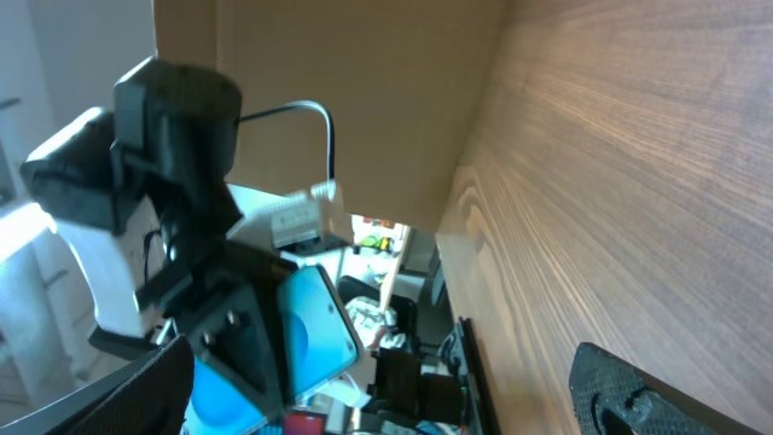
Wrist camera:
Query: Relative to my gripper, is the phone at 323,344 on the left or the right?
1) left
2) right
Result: 1
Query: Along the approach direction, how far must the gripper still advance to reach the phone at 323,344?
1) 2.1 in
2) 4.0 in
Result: 2
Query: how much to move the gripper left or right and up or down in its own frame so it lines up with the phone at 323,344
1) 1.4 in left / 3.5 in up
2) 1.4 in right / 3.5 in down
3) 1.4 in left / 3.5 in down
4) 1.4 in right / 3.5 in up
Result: 3
